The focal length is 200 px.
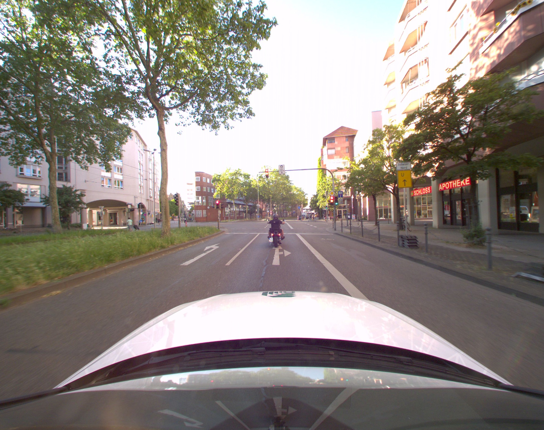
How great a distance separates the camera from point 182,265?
20.9 ft

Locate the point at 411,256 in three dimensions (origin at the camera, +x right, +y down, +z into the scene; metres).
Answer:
(4.51, 1.38, 6.74)

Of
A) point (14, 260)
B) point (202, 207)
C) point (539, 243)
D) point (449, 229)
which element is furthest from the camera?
point (202, 207)

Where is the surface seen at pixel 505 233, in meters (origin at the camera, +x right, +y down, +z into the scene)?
(12.11, 1.04, 10.74)

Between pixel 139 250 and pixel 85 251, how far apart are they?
160 centimetres

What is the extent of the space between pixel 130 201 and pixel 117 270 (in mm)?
45268

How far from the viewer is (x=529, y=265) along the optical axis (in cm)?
415

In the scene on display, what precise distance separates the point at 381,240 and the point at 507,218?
10.7 m

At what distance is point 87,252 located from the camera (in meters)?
6.23

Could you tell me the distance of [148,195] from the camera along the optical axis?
5329cm

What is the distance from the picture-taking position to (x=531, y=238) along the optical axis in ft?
29.7

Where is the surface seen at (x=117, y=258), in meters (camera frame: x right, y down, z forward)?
(-5.06, 1.41, 6.48)

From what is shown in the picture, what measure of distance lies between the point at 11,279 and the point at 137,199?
162ft

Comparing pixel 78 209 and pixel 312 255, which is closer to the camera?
pixel 312 255

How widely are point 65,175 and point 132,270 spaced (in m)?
42.6

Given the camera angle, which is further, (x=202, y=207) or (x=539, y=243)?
(x=202, y=207)

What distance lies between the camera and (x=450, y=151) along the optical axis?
836 cm

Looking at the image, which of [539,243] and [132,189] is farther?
[132,189]

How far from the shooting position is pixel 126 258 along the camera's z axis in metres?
6.71

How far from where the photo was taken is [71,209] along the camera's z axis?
27.8 m

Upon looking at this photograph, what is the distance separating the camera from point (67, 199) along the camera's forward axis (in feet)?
89.5

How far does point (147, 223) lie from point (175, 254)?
53.0m

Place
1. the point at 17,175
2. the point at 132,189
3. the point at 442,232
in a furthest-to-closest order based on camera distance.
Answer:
the point at 132,189 → the point at 17,175 → the point at 442,232
